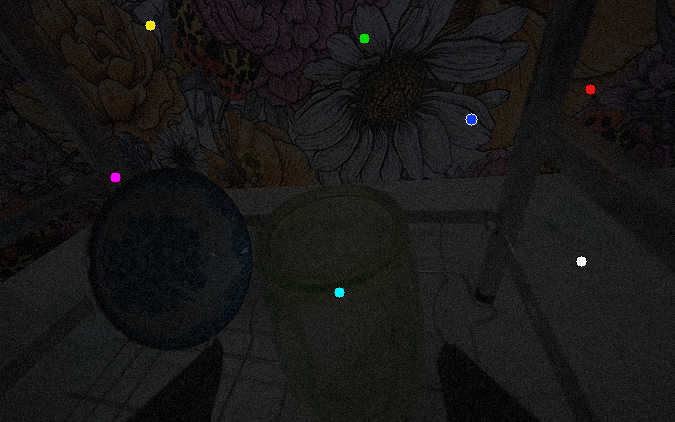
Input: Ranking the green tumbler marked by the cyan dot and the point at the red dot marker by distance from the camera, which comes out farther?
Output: The point at the red dot marker.
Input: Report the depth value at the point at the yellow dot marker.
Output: About 15.0 inches.
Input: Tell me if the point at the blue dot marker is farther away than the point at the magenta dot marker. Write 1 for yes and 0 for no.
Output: 1
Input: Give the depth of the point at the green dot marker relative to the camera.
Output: About 12.9 inches.
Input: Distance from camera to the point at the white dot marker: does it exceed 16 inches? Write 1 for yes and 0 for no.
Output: 0
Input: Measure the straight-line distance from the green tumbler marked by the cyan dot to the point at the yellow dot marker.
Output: About 20.8 inches.
